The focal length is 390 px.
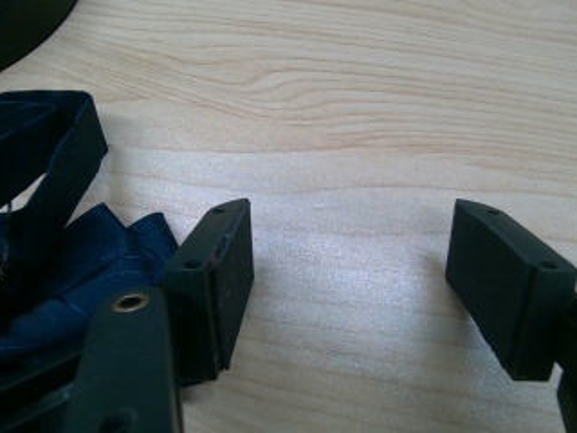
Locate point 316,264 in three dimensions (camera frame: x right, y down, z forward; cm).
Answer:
(0.8, 1.3, 11.0)

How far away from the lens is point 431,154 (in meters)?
0.126

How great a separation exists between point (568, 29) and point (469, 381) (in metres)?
0.150

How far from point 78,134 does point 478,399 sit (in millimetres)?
125

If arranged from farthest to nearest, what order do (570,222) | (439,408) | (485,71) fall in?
1. (485,71)
2. (570,222)
3. (439,408)

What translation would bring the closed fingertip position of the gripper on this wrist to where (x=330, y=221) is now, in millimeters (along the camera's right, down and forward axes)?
(-5, -5, 5)

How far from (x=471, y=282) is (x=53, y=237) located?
0.336 ft

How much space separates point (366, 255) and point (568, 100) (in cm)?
9.9

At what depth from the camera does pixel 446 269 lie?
106 mm

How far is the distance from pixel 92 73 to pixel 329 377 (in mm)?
139

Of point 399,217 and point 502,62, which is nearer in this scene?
point 399,217

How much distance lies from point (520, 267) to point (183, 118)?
0.378 feet

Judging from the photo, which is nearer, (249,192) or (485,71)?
(249,192)

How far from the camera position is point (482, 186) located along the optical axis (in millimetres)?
119

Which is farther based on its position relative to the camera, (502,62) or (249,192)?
(502,62)

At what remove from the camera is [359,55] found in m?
0.151

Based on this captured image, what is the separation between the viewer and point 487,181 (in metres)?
0.120

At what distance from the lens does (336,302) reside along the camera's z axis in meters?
0.105

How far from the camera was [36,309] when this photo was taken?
0.312ft

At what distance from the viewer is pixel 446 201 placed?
11.8cm

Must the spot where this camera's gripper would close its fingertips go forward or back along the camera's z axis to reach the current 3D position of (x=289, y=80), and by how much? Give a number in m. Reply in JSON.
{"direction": "forward", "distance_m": 0.035}

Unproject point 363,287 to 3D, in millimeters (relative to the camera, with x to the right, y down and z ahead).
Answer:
(21, 20, 106)

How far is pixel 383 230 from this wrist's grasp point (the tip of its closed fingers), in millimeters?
11

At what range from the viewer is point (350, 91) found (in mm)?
142

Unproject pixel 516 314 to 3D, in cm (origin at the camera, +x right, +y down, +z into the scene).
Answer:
(4.1, 1.7, 6.6)

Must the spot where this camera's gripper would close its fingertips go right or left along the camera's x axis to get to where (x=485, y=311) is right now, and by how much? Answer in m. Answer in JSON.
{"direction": "right", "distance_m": 0.022}

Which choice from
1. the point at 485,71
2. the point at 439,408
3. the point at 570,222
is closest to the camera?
the point at 439,408
